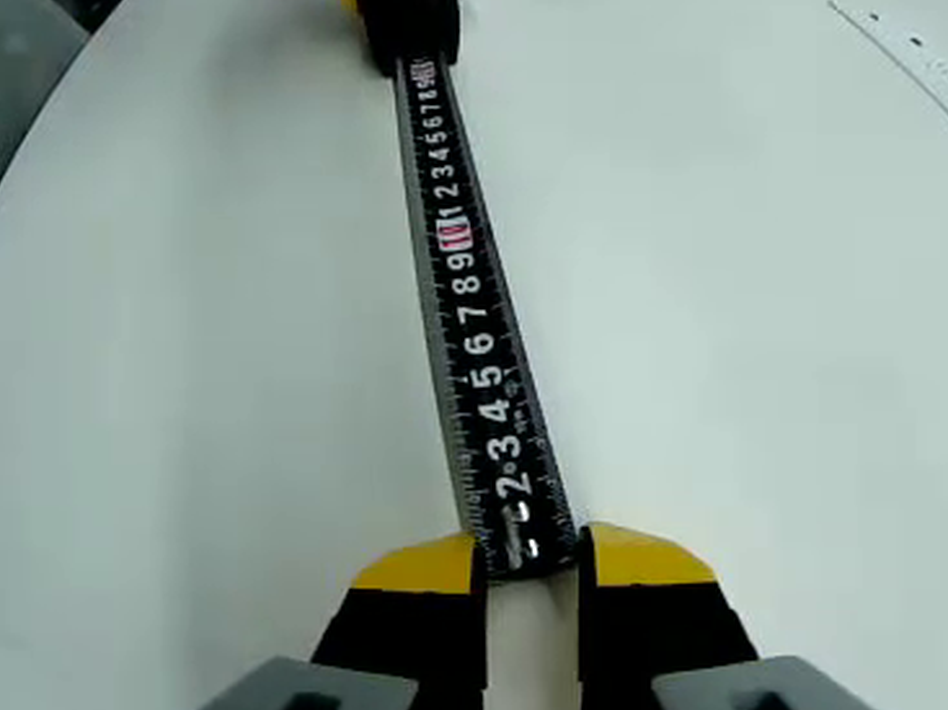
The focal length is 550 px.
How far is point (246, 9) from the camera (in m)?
0.31
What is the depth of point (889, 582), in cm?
11.2
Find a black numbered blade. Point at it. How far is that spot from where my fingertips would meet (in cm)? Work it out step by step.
Where the fingertips would meet: at (552, 525), depth ≈ 12.5 cm
Black numbered blade: at (502, 458), depth ≈ 12.5 cm
Forward = object depth - fingertip depth = 12.5 - 12.5 = 0.0 cm
Right of the fingertips ≈ -1.2 cm
Down from the fingertips ≈ -1.9 cm
Straight-line distance = √(forward² + right² + down²) = √(0.0² + (-1.2)² + (-1.9)²) = 2.2 cm
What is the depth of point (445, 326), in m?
0.14
